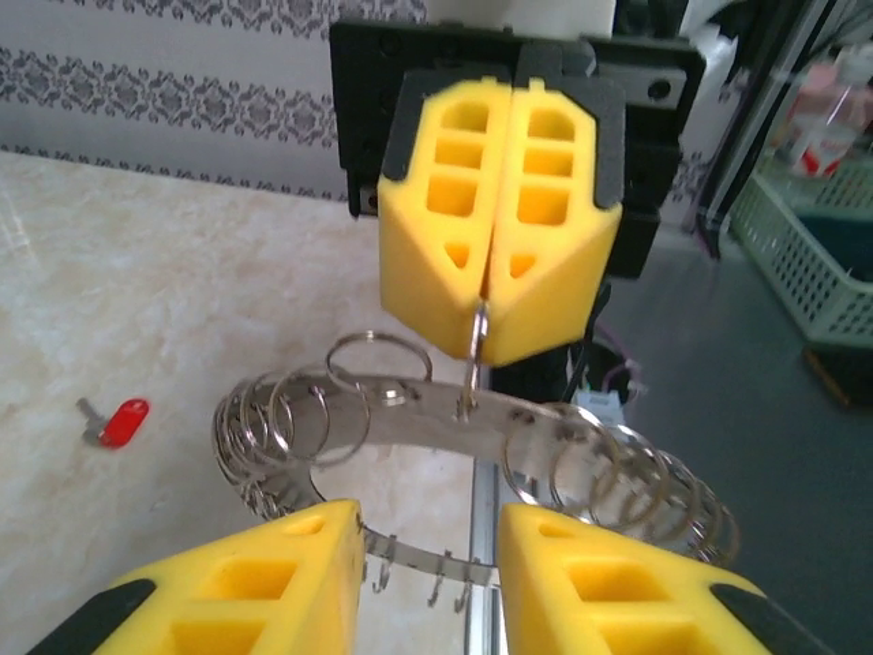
> How far from the camera would you say the red key is (cm)?
Estimated at 40.7 centimeters.
> Operator question: is the red key to the gripper's left in this view? Write 1 for yes and 0 for no.
1
